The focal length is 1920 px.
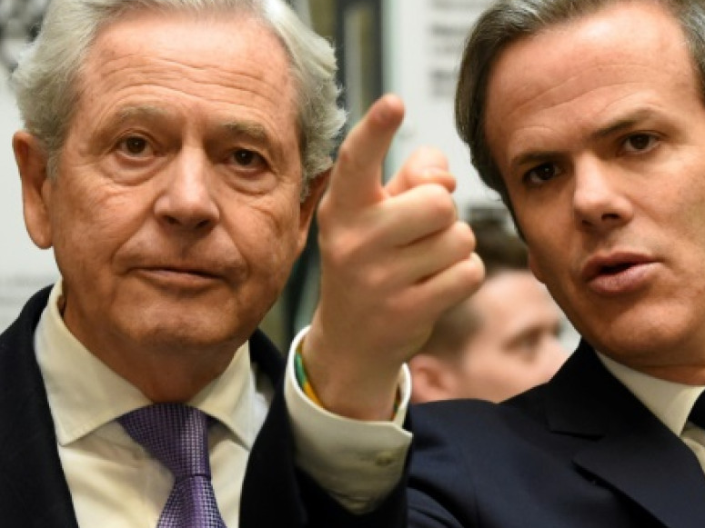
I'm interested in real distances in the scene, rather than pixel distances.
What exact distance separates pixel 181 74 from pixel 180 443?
1.65 feet

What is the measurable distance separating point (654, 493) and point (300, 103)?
2.62ft

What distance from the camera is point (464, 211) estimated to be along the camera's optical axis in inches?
188

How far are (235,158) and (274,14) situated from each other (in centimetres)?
24

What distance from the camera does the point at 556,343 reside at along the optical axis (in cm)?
457

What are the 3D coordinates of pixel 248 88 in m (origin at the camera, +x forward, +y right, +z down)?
(2.66, -0.14, -0.24)

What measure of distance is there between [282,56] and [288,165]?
0.16 meters

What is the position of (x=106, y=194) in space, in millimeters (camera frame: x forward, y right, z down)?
(2615, -333, -95)

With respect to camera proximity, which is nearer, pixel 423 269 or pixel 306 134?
pixel 423 269

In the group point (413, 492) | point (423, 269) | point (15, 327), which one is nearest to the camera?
point (423, 269)

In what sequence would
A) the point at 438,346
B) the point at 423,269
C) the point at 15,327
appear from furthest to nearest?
the point at 438,346 → the point at 15,327 → the point at 423,269

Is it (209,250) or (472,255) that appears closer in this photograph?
(472,255)

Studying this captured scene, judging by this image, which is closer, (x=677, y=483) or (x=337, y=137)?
(x=677, y=483)

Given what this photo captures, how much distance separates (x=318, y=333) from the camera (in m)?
1.90

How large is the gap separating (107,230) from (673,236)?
2.48 ft

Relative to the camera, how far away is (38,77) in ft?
9.08

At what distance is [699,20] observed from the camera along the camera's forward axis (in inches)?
102

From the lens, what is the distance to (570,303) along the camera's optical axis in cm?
250

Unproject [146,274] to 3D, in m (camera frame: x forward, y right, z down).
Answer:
(2.57, -0.28, 0.01)

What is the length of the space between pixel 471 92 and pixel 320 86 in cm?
28

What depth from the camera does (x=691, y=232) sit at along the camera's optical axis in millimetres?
2468

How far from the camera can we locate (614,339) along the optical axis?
96.7 inches

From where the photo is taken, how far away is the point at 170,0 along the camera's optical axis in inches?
107
